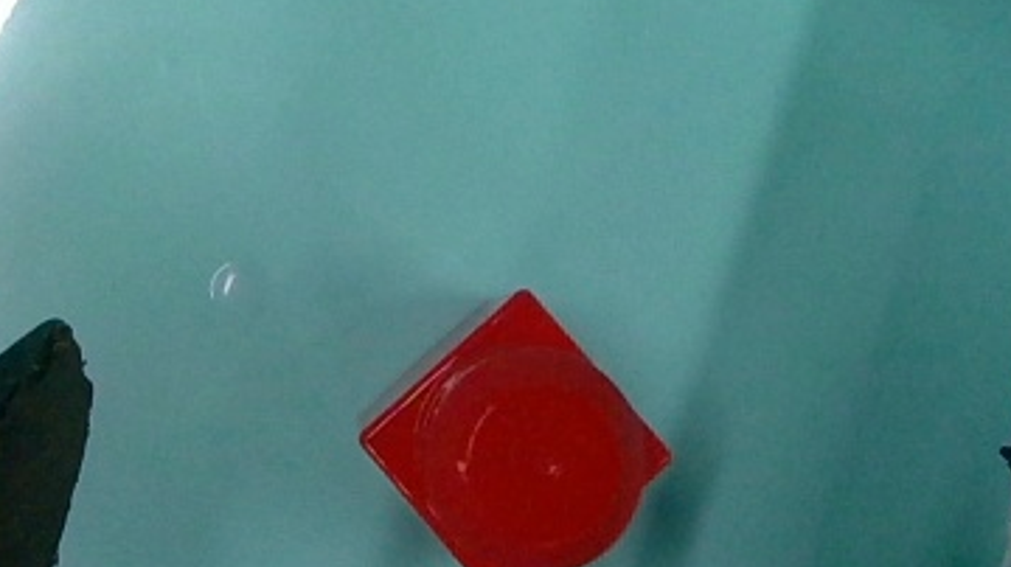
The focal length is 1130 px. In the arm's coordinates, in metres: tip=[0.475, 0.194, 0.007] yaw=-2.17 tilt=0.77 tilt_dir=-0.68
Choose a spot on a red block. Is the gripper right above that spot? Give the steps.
Red block: at (515, 450)
Where the gripper would land: (493, 388)
Offset right in the picture ≈ 0.003 m
Offset up in the picture ≈ -0.008 m
Picture right, in the arm's axes = (cos(yaw), sin(yaw)) = (cos(-2.17), sin(-2.17)) = (-0.564, -0.826)
Picture up, in the arm's axes = (-sin(yaw), cos(yaw)) = (0.826, -0.564)
Move = offset right × picture right + offset up × picture up = 0.003 × (-0.564, -0.826) + (-0.008) × (0.826, -0.564) = (-0.008, 0.002) m
New position = tip + move = (0.475, 0.194) + (-0.008, 0.002) = (0.467, 0.196) m
Distance to move = √((-0.008)² + 0.002²) = 0.008 m
Lined up (within 0.02 m)? 0.008 < 0.02, so yes
